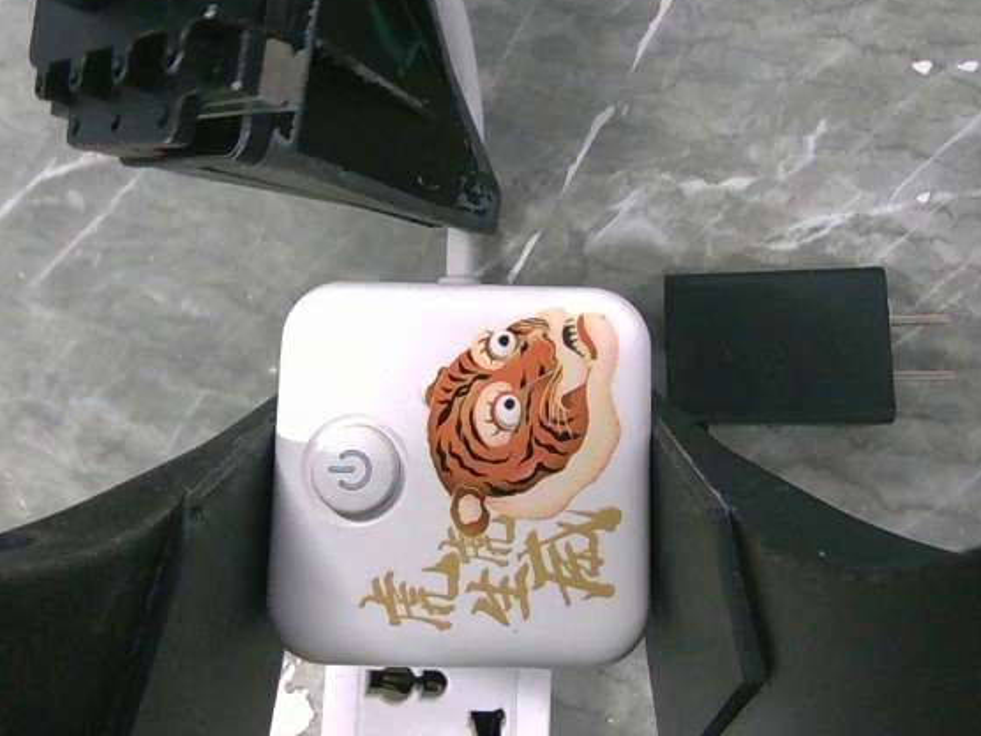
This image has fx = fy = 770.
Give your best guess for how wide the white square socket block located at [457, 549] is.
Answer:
Approximately 5.4 cm.
